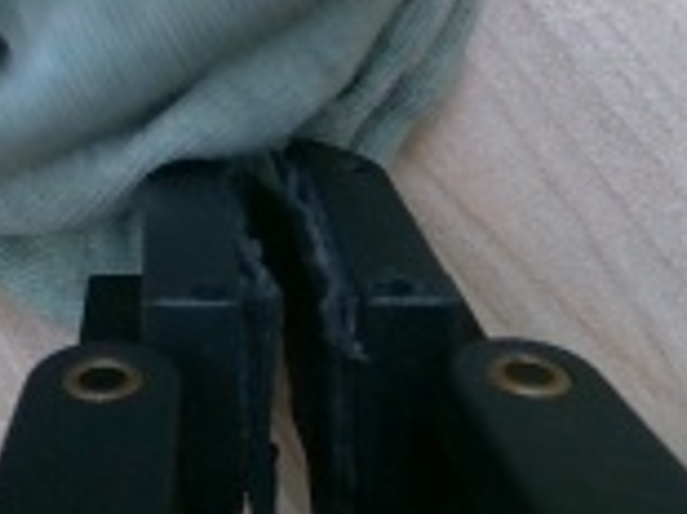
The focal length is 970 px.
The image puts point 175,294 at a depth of 0.06 m.
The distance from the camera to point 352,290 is 0.07 m.
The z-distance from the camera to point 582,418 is 0.06 m.
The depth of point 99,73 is 0.08 m.
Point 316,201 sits 0.08 m from the camera.
